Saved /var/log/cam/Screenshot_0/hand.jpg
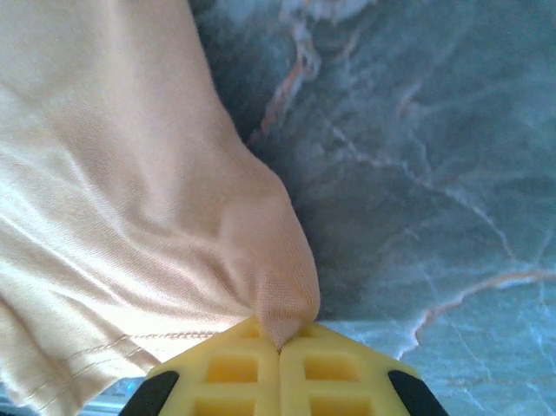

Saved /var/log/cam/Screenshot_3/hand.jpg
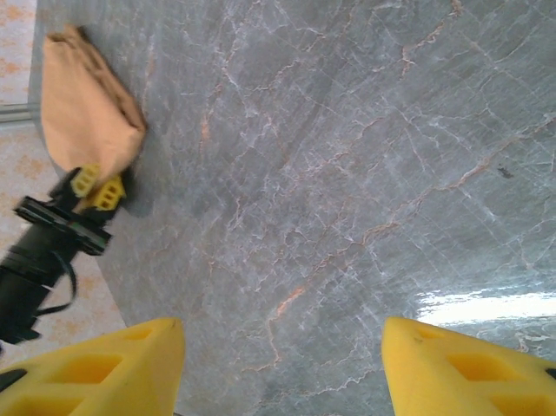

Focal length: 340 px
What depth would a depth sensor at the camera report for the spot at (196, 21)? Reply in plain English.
Maybe 27.5 centimetres.
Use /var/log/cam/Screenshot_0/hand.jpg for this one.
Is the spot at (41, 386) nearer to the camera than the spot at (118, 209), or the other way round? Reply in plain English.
Should be the spot at (118, 209).
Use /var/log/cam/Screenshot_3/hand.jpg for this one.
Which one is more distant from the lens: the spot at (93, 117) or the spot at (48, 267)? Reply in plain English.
The spot at (93, 117) is further.
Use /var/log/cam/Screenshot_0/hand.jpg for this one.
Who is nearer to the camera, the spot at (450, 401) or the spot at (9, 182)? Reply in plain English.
The spot at (9, 182) sits closer.
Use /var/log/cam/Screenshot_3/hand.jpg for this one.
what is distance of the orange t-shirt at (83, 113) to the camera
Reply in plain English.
Somewhere near 42.7 centimetres.
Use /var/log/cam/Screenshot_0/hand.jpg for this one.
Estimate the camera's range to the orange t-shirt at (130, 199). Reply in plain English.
I'd say 7.5 centimetres.
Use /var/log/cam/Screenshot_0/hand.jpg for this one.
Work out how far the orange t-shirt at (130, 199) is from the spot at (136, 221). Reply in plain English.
I'd say 0.6 centimetres.
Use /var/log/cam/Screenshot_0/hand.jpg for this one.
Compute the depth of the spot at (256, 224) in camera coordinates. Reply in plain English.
About 7.0 centimetres from the camera.
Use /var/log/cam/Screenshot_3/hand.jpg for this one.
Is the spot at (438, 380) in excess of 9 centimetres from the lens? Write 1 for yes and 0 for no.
0
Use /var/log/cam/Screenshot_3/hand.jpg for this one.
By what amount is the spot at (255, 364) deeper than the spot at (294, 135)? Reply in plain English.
Around 14.0 centimetres deeper.
